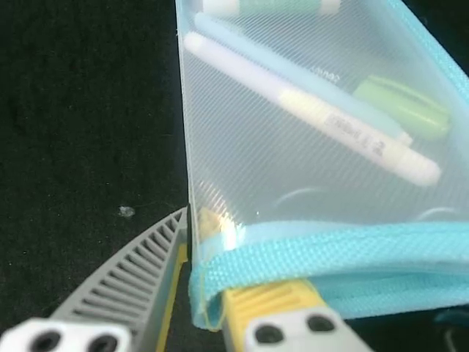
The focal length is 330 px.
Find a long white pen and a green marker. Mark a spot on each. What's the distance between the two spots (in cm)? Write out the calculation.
Long white pen: at (315, 118), depth ≈ 18.1 cm
Green marker: at (403, 106), depth ≈ 18.4 cm
Gap across the image ≈ 5.0 cm
Depth gap = 18.4 - 18.1 = 0.3 cm
Straight-line distance = √(gap across the image² + depth gap²) = √(5.0² + 0.3²) = 5.0 cm
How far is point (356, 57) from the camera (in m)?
0.21
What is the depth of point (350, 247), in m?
0.09
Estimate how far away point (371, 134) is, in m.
0.18
